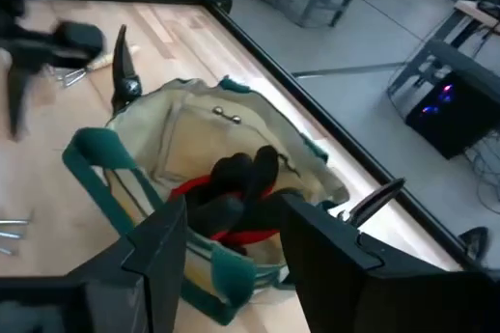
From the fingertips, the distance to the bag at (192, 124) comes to twenty-one centimetres.
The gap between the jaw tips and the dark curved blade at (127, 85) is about eighteen centimetres.
